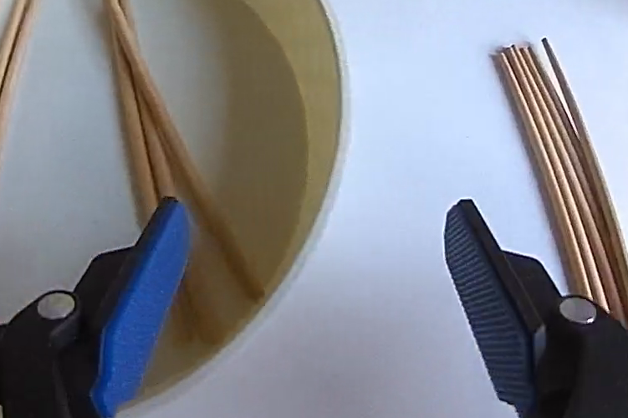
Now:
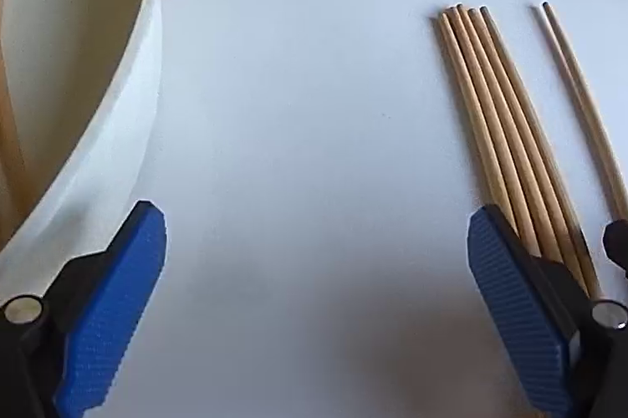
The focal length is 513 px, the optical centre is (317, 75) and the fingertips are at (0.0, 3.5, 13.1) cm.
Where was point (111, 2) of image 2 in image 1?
[249, 48]
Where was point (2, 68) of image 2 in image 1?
[161, 105]
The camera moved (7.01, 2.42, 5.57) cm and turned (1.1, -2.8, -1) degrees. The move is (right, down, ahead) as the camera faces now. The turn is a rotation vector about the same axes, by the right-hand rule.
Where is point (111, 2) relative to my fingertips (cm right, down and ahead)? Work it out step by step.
Match in image 1: (249, 48)
Lens distortion: too large to triangulate
Depth: about 22.1 cm
Right of the camera: about -9.5 cm
Down from the camera: about -3.4 cm
Offset = (right, down, depth) - fingertips = (-9.5, -3.4, 22.1) - (0.0, 3.5, 13.1) = (-9.5, -6.9, 9.0) cm
Would closing now pinch that exact spot? no
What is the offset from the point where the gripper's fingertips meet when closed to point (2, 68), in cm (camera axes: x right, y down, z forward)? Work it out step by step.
Match in image 1: (161, 105)
Lens distortion: too large to triangulate
Depth: about 19.0 cm
Right of the camera: about -13.5 cm
Down from the camera: about -0.3 cm
Offset = (right, down, depth) - fingertips = (-13.5, -0.3, 19.0) - (0.0, 3.5, 13.1) = (-13.5, -3.8, 5.9) cm
Would closing now pinch that exact spot? no
